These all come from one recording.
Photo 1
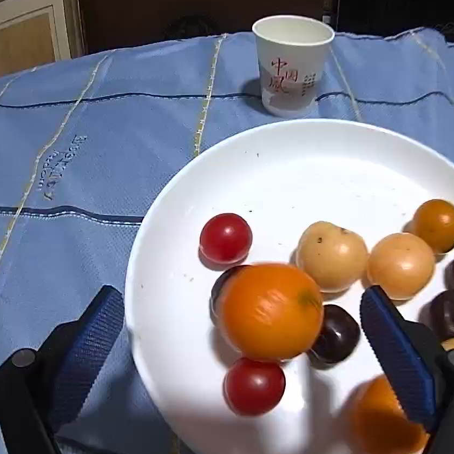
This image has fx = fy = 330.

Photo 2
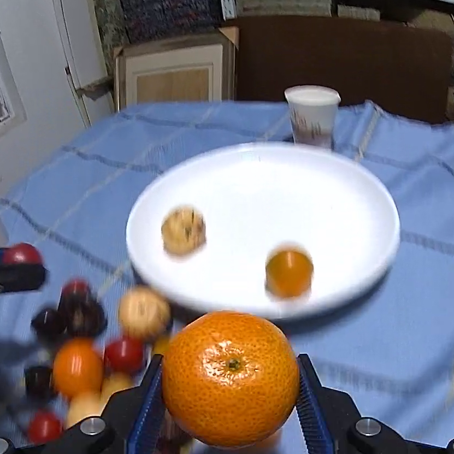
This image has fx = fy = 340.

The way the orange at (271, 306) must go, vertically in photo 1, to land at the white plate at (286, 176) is up.
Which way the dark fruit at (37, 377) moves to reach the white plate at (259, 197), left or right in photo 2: right.
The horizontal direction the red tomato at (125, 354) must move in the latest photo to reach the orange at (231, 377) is right.
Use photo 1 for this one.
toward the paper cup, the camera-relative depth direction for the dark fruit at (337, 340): farther
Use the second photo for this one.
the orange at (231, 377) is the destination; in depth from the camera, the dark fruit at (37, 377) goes closer
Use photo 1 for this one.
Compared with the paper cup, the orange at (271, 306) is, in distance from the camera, closer.
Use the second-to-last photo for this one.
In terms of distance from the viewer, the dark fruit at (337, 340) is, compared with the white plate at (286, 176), closer.
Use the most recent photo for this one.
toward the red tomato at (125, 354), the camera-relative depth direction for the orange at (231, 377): farther
